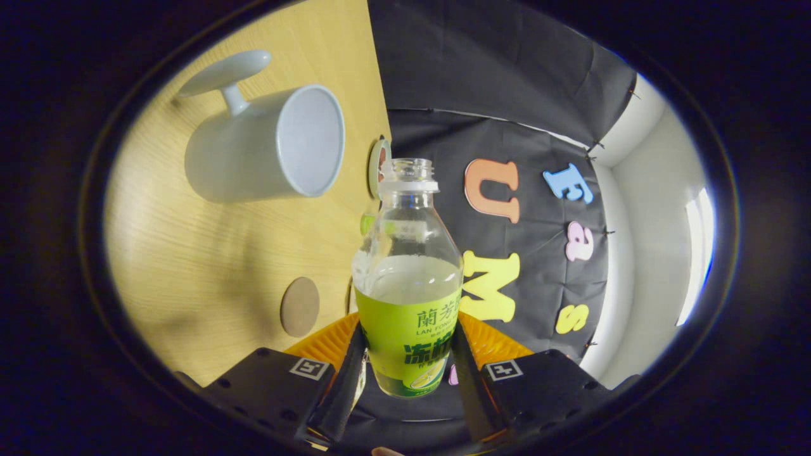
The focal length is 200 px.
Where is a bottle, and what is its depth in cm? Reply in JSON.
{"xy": [408, 285], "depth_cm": 9.0}
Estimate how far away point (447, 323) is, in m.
0.099
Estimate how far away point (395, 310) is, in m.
0.089
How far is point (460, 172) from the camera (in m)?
0.806
